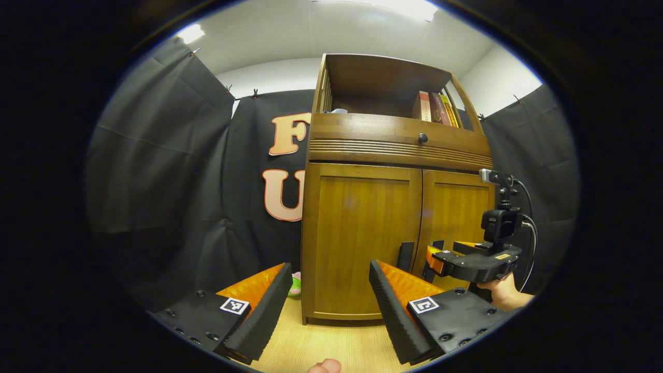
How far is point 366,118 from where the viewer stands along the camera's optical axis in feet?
1.27

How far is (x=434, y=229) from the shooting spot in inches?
13.50

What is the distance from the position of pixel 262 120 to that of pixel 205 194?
65.3 cm

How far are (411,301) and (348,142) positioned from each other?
373mm

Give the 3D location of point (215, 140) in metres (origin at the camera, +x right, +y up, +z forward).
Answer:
(-0.711, 0.335, 0.806)

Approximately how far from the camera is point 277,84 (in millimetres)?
1041

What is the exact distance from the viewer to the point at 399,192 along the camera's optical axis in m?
0.36

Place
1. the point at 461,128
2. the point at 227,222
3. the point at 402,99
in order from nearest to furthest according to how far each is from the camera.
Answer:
1. the point at 461,128
2. the point at 402,99
3. the point at 227,222

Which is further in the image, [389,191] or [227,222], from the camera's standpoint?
[227,222]

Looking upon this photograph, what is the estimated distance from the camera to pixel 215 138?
80.8 centimetres

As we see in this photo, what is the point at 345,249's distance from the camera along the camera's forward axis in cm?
36.1

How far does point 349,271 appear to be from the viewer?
0.36 m

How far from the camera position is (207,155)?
2.476 feet

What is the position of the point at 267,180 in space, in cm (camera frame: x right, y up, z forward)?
(-36.4, 5.2, 91.4)

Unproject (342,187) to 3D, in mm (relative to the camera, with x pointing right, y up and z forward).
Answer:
(27, 2, 372)

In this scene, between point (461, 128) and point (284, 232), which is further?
point (284, 232)

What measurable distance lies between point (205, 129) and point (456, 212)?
1.21m

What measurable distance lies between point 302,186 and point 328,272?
59.6 cm

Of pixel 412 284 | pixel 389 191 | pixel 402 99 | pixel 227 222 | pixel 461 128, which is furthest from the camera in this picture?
pixel 227 222

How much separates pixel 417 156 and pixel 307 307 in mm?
551

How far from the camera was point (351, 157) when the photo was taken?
1.231ft

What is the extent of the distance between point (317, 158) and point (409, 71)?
2.189 feet

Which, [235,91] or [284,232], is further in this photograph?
[235,91]
